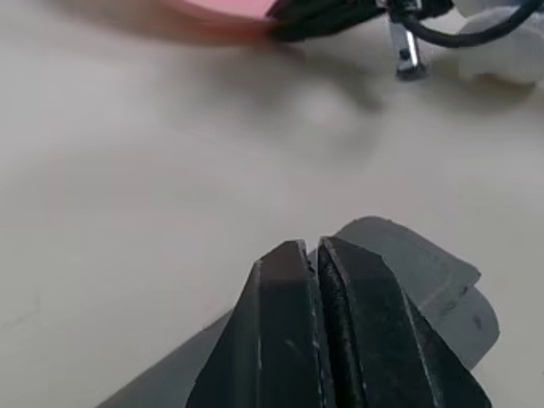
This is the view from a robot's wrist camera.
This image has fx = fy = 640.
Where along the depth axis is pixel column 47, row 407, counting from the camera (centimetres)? 18.6 centimetres.
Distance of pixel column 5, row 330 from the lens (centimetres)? 20.5 centimetres or so.
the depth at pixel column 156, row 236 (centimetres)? Somewhere near 24.2 centimetres.
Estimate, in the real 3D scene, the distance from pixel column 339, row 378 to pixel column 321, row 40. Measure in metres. 0.316 metres or so.
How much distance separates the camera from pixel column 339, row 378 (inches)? It's roughly 2.6 inches from the lens.
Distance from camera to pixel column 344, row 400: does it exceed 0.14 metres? No
